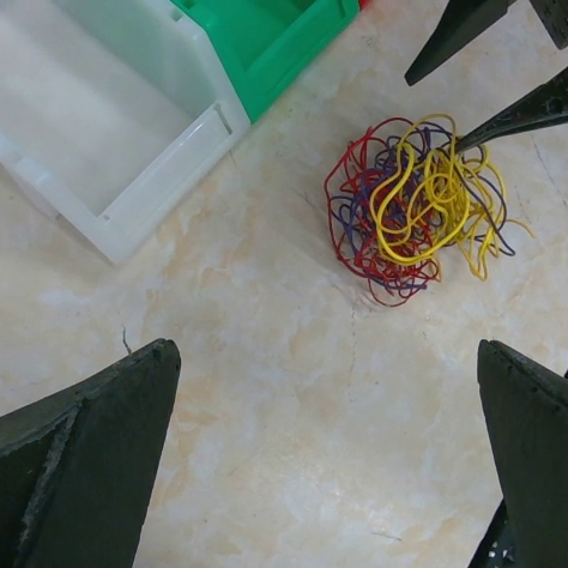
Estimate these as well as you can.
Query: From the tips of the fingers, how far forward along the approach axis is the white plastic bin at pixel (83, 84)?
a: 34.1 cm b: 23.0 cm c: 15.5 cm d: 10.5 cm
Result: b
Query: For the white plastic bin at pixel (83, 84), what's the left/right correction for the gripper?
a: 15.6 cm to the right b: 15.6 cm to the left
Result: b
